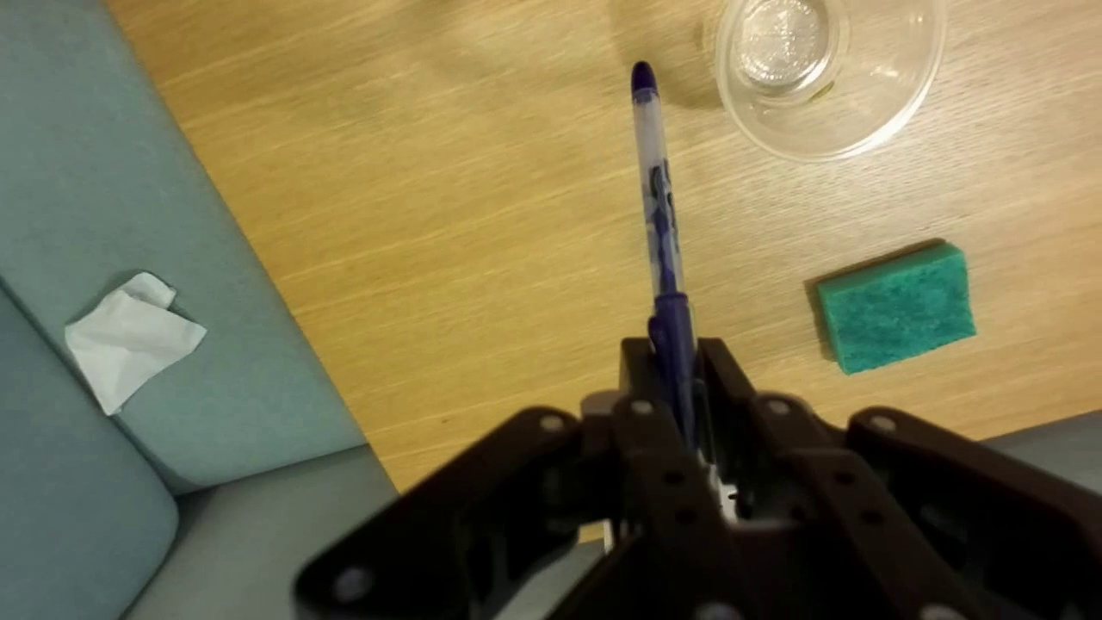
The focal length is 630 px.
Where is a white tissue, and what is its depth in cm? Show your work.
Position in the image: (128, 339)
Endpoints: (99, 301), (158, 374)
Size in the image = √((158 - 99)² + (374 - 301)²) = 94 px
True size ≈ 10.0 cm
Distance from the camera = focal length · true size / size in the image = 630 · 10.0 / 94 = 67.0 cm
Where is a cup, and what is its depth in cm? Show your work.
Position in the image: (830, 77)
Endpoints: (716, 80), (932, 80)
Size in the image = 932 - 716 = 216 px
True size ≈ 11.8 cm
Distance from the camera = focal length · true size / size in the image = 630 · 11.8 / 216 = 34.4 cm
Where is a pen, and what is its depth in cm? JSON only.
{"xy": [662, 207], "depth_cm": 16.9}
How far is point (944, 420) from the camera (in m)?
0.45
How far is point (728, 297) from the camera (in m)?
0.40
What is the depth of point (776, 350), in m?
0.42
